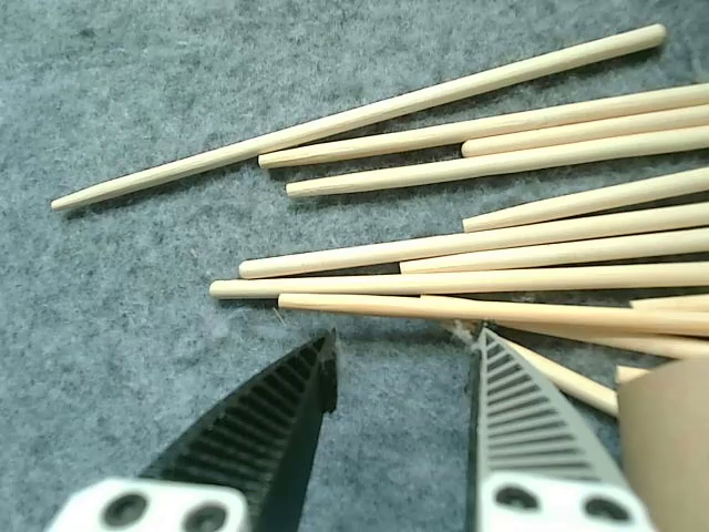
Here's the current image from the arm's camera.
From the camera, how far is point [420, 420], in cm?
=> Looks like 13.6 centimeters.
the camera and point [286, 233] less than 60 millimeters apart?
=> Nope.
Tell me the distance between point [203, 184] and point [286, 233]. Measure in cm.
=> Around 3.4 centimeters, point to point.
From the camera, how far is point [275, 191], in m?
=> 0.155 meters, roughly.
